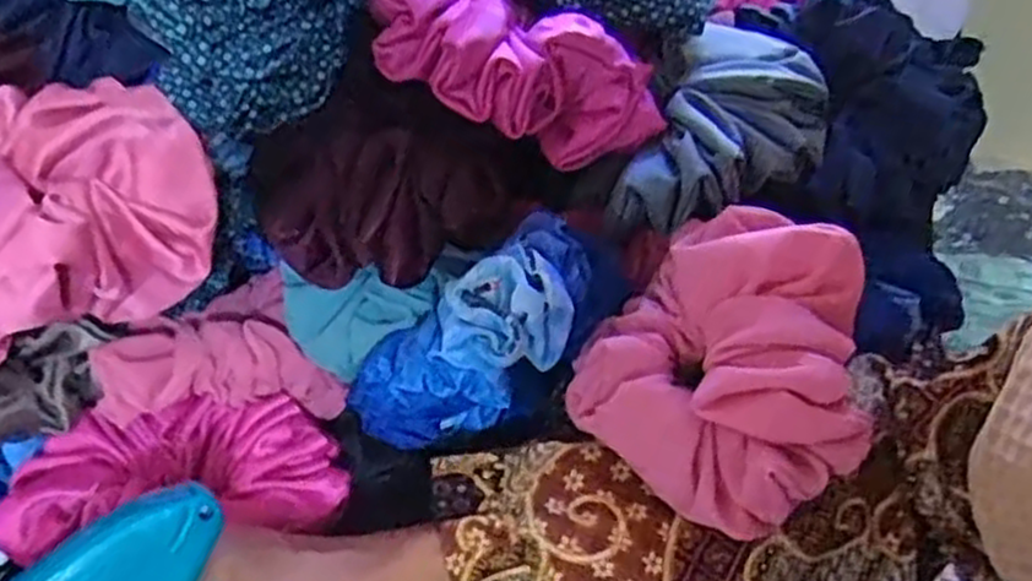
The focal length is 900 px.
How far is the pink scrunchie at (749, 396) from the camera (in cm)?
33.5
